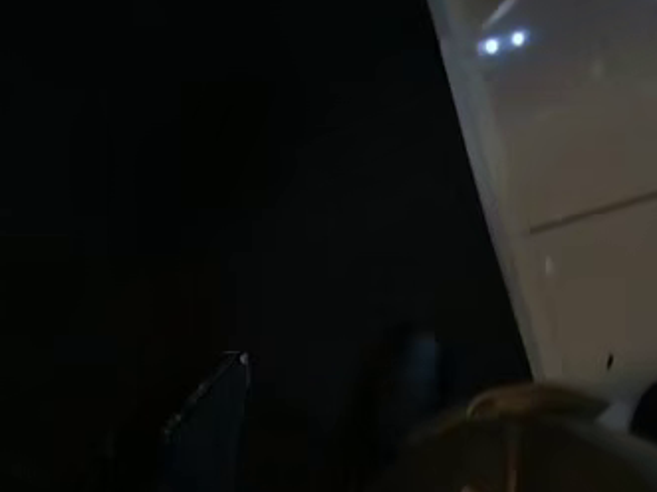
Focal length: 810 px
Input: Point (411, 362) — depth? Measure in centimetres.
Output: It's roughly 60.7 cm from the lens.
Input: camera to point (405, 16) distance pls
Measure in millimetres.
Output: I'd estimate 613 mm.
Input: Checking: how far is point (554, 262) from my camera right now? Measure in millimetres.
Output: Point (554, 262) sits about 629 mm away.
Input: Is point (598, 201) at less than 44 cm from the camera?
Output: No
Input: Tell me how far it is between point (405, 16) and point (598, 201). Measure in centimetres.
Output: Just about 20.8 cm.
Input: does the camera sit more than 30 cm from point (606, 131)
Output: Yes
